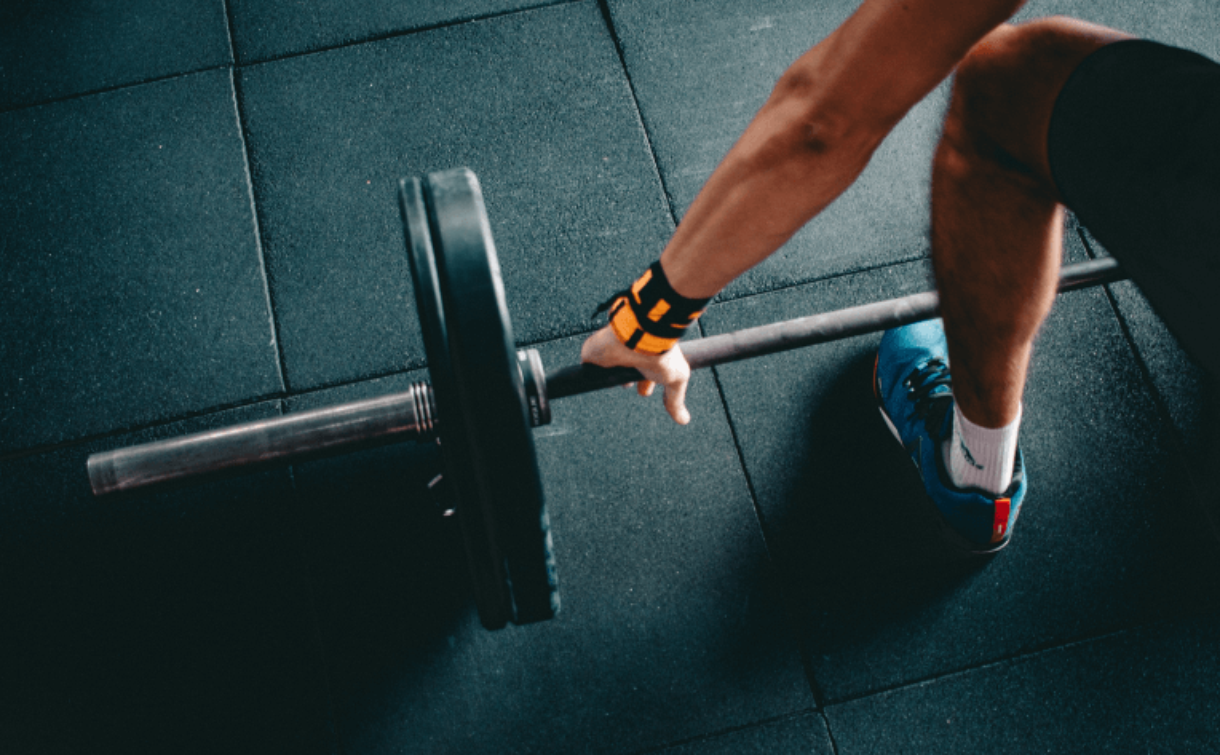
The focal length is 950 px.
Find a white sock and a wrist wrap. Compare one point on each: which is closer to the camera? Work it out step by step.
White sock: pixel (982, 454), depth: about 113.5 cm
Wrist wrap: pixel (652, 313), depth: about 91.1 cm
Compare the depths: 91.1 < 113.5
Answer: wrist wrap
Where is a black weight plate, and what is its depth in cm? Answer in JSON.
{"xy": [491, 390], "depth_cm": 77.6}
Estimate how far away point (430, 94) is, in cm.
148.5
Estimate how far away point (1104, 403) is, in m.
1.354
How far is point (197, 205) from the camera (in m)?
1.422
